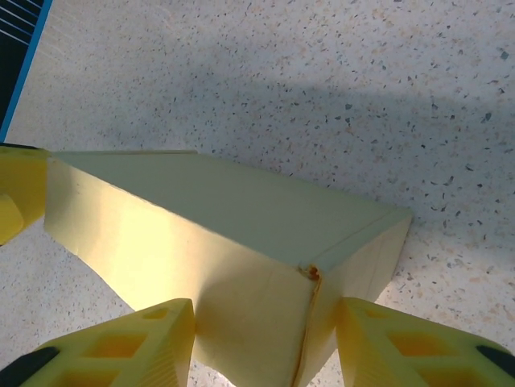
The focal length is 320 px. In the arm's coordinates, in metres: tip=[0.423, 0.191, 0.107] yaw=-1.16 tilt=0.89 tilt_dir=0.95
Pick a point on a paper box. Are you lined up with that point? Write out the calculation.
Paper box: at (265, 249)
Where the gripper would land, going straight down: (263, 313)
Error right in the picture ~ 0.008 m
Error up in the picture ~ 0.017 m
Picture right, in the arm's axes = (cos(yaw), sin(yaw)) = (cos(-1.16), sin(-1.16)) = (0.399, -0.917)
Picture up, in the arm's axes = (-sin(yaw), cos(yaw)) = (0.917, 0.399)
Move = error right * picture right + error up * picture up = 0.008 * (0.399, -0.917) + 0.017 * (0.917, 0.399) = (0.019, -0.001) m
New position = tip + move = (0.423, 0.191) + (0.019, -0.001) = (0.442, 0.190) m
Length of the move = sqrt(0.019**2 + (-0.001)**2) = 0.019 m
Lined up (within 0.02 m)? 0.019 < 0.02, so yes
